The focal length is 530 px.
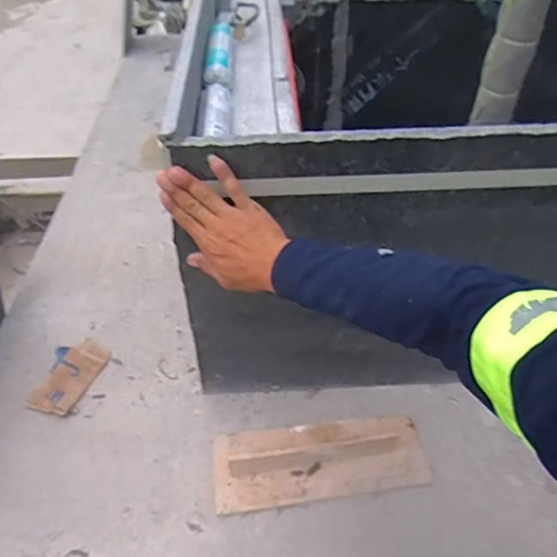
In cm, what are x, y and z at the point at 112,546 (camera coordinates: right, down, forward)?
(-23.7, 38.2, 75.3)

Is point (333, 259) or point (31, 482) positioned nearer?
point (333, 259)

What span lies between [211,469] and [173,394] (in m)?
0.17

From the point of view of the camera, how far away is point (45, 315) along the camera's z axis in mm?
1081

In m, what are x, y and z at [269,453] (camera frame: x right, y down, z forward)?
(-0.014, 0.266, 0.804)

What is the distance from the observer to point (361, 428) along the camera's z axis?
84.9 centimetres

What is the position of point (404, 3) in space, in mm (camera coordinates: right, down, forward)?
(406, -885, 1700)

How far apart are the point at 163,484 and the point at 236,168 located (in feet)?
1.65

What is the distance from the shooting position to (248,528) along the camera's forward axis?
76.9cm

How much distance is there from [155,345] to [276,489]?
367mm

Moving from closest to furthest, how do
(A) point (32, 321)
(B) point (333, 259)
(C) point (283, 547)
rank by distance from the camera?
(B) point (333, 259) < (C) point (283, 547) < (A) point (32, 321)

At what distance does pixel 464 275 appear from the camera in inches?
16.82

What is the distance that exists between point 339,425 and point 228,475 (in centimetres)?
19.4

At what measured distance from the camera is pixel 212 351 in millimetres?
858

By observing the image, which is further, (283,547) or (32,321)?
(32,321)

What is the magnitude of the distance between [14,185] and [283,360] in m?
1.92

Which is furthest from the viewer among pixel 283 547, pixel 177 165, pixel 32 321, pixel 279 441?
pixel 32 321

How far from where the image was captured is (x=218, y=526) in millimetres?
771

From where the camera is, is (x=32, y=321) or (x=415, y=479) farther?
(x=32, y=321)

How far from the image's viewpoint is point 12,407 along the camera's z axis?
0.93 meters

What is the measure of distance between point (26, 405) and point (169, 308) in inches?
12.49

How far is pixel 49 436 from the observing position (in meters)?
0.88

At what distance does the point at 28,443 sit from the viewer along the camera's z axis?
0.87 m
